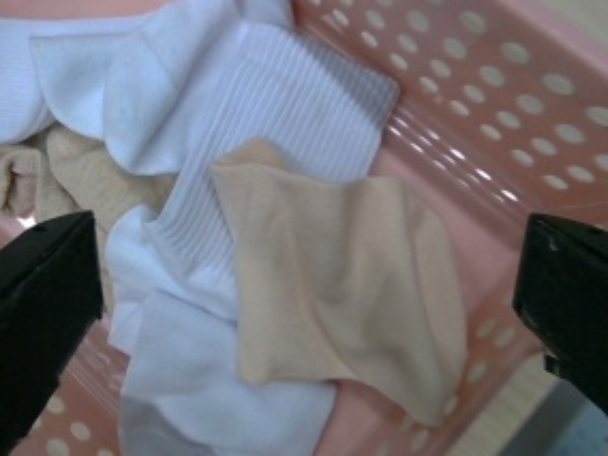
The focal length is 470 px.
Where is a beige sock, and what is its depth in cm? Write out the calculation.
Location: (352, 298)
Edge pixels: (237, 256), (464, 311)
Size in the image = √((464 - 237)² + (311 - 256)²) = 234 px
Physical size ≈ 8.5 cm
Distance = focal length · physical size / size in the image = 470 · 8.5 / 234 = 17.1 cm
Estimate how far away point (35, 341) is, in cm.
7.0
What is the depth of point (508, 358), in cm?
15.0
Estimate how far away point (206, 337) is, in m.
0.18
